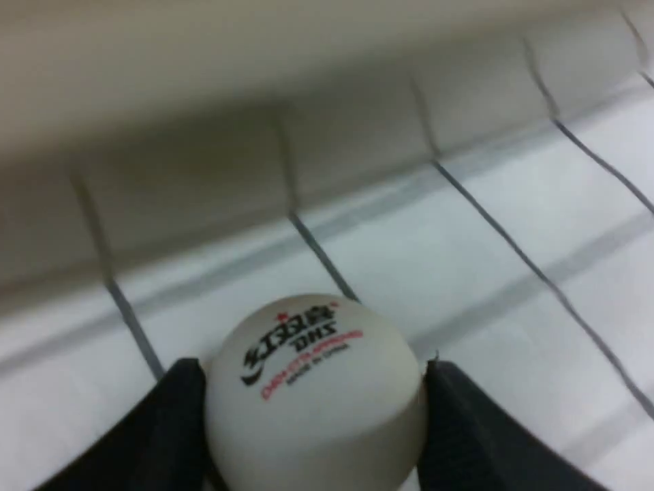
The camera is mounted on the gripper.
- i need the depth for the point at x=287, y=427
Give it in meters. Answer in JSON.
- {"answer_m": 0.090}
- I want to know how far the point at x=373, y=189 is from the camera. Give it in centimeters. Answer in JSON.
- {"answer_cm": 16.7}
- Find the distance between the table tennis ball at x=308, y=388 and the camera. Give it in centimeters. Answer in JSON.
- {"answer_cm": 9.2}
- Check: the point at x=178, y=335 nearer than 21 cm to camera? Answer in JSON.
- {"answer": true}
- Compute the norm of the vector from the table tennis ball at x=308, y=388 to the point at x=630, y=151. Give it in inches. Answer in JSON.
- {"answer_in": 6.3}
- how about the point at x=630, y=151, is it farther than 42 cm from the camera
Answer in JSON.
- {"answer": false}
